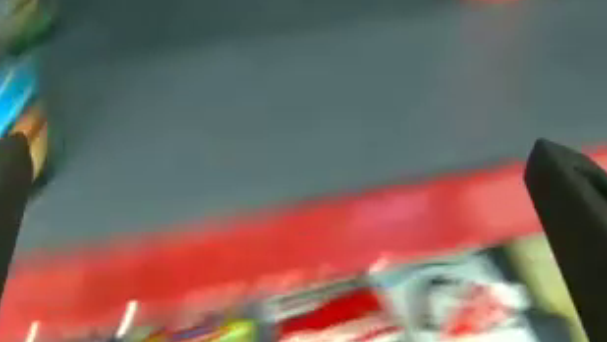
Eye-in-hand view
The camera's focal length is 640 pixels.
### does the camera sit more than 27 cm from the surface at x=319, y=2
Yes

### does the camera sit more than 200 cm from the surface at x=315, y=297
No

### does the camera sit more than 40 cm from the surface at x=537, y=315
Yes

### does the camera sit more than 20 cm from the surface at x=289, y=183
Yes

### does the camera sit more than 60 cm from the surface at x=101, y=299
No

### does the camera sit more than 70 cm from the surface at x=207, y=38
No

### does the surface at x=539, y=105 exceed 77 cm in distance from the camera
No

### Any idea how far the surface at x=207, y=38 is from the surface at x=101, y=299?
About 18.8 cm

